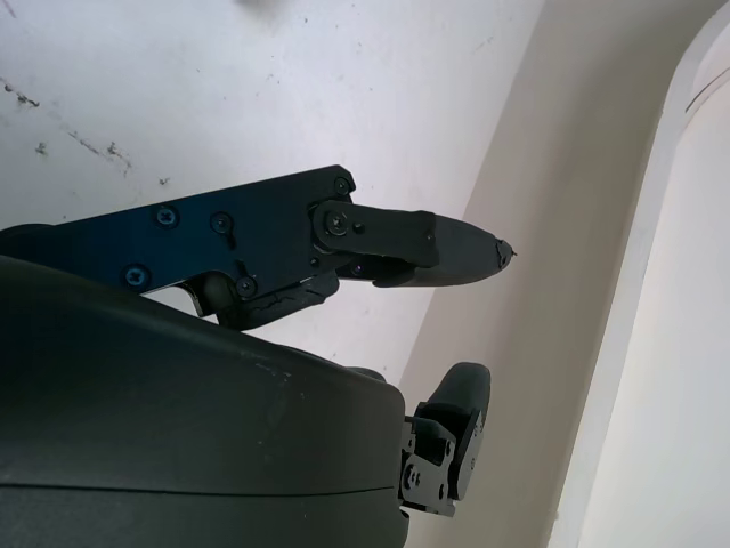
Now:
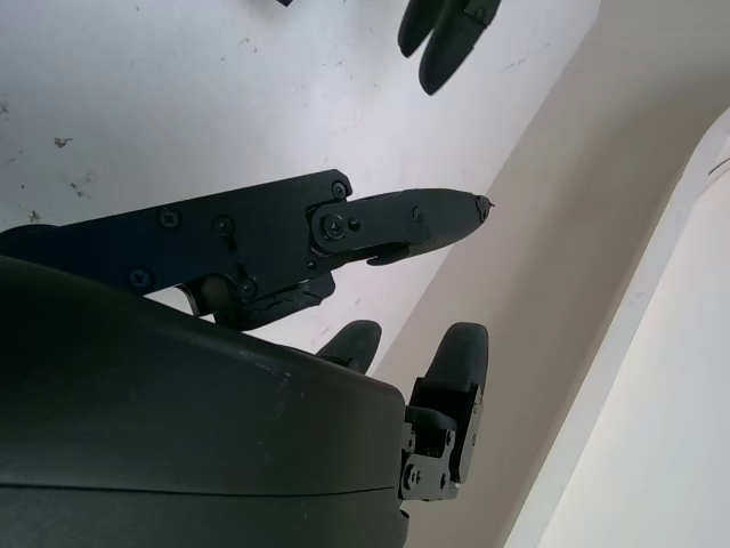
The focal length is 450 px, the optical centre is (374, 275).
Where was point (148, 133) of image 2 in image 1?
[216, 161]
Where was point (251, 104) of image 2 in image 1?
[283, 124]
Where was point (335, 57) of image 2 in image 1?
[339, 72]
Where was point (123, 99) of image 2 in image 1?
[197, 138]
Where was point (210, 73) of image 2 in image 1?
[251, 105]
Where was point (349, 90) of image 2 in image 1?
[354, 97]
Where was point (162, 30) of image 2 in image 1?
[215, 79]
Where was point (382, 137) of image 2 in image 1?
[387, 132]
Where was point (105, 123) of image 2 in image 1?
[187, 159]
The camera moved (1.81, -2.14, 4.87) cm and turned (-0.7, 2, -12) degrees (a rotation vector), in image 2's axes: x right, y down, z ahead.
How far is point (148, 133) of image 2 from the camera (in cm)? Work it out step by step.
Match in image 1: (216, 161)
Lens distortion: small
Without the rotation = (216, 161) rotated by (0.7, -2, 12) degrees = (226, 121)
Shift in x = 226 - 148 = 78 px
Pixels from centre = 226 - 374 = -148 px
Depth = (focal length * move right - pixels from centre * move ahead) / shift = (450 * 1.81 - (-148) * 4.87) / 78 = (814.5 - (-720.76)) / 78 = 1535.26 / 78 = 19.7 cm
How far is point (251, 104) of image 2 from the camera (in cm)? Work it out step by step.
Match in image 1: (283, 124)
Lens distortion: small
Without the rotation = (283, 124) rotated by (0.7, -2, 12) degrees = (301, 99)
Shift in x = 301 - 251 = 50 px
Pixels from centre = 301 - 374 = -73 px
Depth = (focal length * move right - pixels from centre * move ahead) / shift = (450 * 1.81 - (-73) * 4.87) / 50 = (814.5 - (-355.51)) / 50 = 1170.01 / 50 = 23.4 cm
